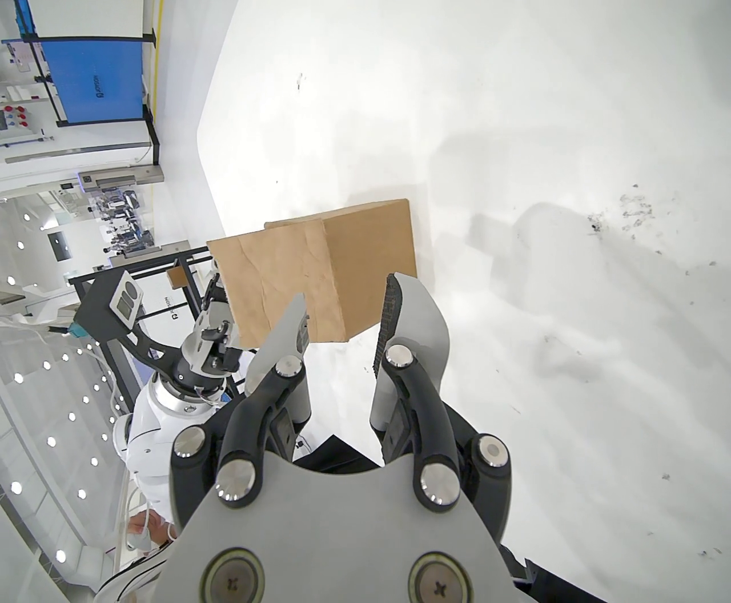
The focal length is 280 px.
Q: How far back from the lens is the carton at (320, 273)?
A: Approx. 164 millimetres.
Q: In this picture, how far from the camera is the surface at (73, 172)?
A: Approx. 3491 millimetres.
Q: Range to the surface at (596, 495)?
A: Approx. 156 millimetres.
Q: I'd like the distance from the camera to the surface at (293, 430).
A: Approx. 86 millimetres.
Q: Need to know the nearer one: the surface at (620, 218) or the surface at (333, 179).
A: The surface at (620, 218).
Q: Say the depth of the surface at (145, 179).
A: Approx. 3987 millimetres.
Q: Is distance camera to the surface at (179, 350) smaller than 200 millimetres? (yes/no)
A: No.
